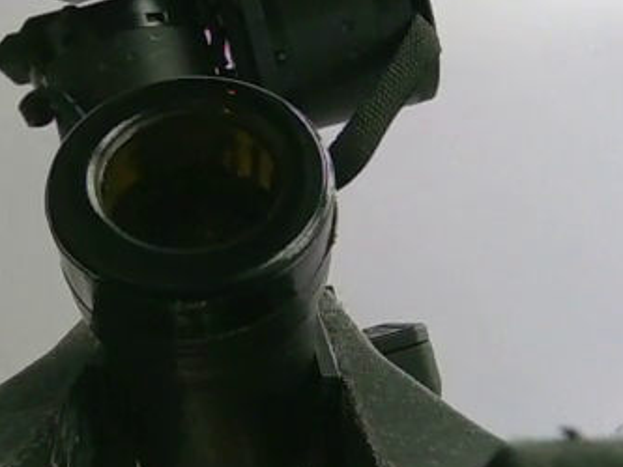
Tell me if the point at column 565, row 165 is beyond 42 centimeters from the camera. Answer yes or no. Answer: Yes
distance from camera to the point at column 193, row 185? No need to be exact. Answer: 10 centimeters
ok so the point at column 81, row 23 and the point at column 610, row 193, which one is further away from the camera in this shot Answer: The point at column 610, row 193
